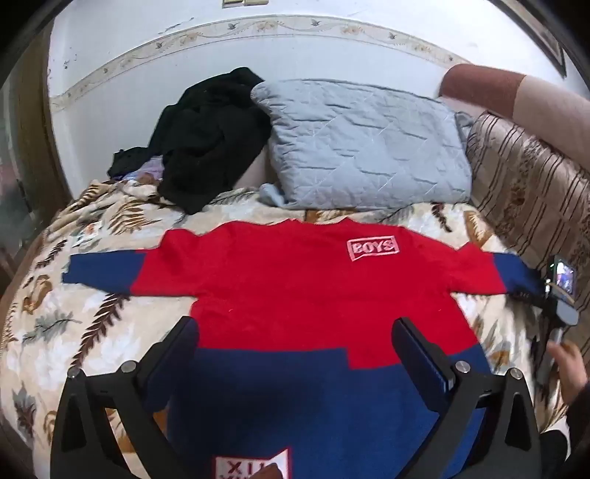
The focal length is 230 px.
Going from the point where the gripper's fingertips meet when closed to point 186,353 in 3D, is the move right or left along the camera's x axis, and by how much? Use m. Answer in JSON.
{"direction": "left", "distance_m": 0.050}

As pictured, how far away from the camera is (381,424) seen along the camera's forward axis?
179 mm

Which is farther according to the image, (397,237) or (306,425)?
(397,237)

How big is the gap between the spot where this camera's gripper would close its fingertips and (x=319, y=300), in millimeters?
187

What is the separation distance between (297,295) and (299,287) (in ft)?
0.050

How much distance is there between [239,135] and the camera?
0.501 m

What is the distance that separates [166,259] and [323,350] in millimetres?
292

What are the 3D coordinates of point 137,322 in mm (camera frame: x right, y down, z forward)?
(-234, 106, 269)

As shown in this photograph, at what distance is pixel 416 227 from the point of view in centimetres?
44.0

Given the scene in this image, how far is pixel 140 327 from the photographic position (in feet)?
0.867

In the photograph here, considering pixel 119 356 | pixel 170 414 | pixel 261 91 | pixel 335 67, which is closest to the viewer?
pixel 170 414

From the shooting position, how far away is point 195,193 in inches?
20.07

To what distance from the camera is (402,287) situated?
12.59 inches

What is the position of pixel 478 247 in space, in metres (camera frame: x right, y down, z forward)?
(0.405, -0.010, 0.373)

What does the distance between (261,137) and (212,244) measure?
1.060ft

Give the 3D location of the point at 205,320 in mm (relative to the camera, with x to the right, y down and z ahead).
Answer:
(-116, 91, 275)

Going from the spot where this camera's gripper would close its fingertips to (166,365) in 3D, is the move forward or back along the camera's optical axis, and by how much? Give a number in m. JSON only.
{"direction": "back", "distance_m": 0.059}

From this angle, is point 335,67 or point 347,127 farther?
point 335,67

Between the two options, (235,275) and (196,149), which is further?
(196,149)

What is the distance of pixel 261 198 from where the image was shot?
493mm

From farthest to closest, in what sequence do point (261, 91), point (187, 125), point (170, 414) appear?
point (187, 125)
point (261, 91)
point (170, 414)

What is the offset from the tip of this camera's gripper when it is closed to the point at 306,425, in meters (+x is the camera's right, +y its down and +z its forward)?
(0.014, 0.146, 0.055)

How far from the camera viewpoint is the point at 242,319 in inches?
11.10

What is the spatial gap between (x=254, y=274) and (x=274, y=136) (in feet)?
1.042

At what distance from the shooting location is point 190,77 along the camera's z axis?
0.608 meters

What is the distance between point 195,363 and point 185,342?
0.607 feet

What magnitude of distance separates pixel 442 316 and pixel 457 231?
25.3 centimetres
